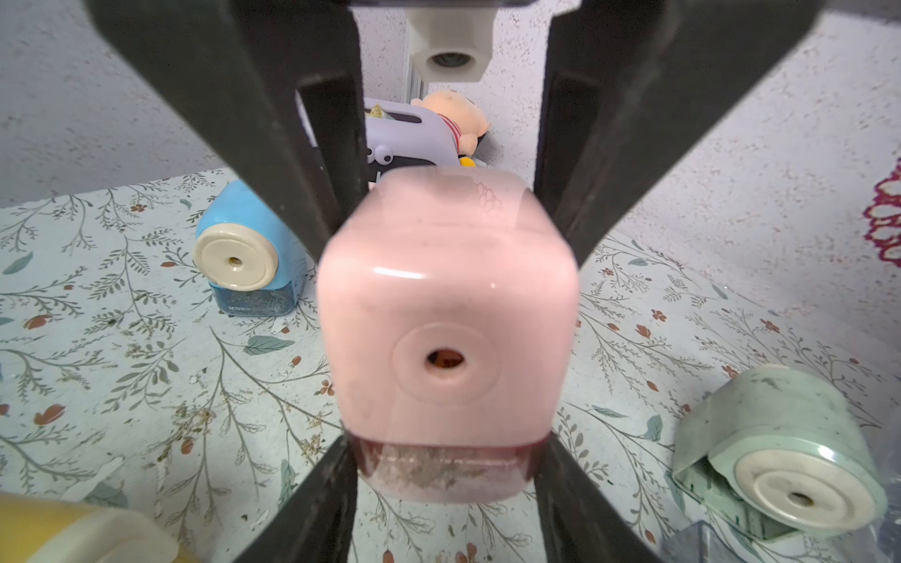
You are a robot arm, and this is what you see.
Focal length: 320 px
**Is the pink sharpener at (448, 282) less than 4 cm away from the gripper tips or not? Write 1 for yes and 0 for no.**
0

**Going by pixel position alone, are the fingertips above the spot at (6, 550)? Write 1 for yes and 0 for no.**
1

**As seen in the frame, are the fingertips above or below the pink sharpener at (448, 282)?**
below

